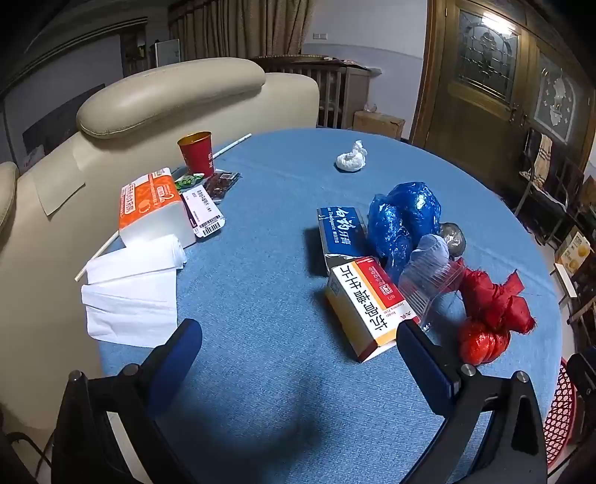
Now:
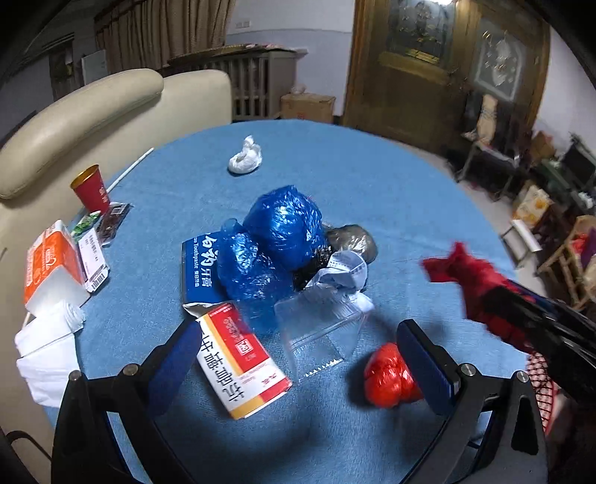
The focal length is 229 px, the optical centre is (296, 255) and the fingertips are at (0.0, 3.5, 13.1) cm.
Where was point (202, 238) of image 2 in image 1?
[335, 209]
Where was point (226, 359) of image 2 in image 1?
[372, 296]
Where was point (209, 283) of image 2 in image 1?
[347, 241]
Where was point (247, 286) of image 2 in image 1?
[394, 246]
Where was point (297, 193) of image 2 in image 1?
[429, 189]
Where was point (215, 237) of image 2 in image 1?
[346, 210]
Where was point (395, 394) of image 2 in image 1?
[484, 353]
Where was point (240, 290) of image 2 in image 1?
[390, 247]
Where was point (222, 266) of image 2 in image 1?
[375, 226]
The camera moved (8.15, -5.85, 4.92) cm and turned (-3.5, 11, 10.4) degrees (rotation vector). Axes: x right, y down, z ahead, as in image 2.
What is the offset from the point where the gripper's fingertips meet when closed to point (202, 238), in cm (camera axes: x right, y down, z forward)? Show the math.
Same point in image 1: (335, 209)
Lens distortion: too large to triangulate
Depth by eye ≈ 22.6 cm
Right of the camera ≈ -9.9 cm
Down from the camera ≈ -1.8 cm
From the fingertips = (right, down, depth) − fingertips = (-9.9, -1.8, 22.6) − (0.0, 3.5, 13.1) = (-9.9, -5.3, 9.5) cm
Between the fingers? no
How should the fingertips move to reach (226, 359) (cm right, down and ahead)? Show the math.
Same point in image 1: (372, 296)
Lens distortion: too large to triangulate
Depth by eye ≈ 14.4 cm
Right of the camera ≈ -5.0 cm
Down from the camera ≈ 7.3 cm
From the fingertips = (right, down, depth) − fingertips = (-5.0, 7.3, 14.4) − (0.0, 3.5, 13.1) = (-5.0, 3.8, 1.3) cm
Between the fingers? no
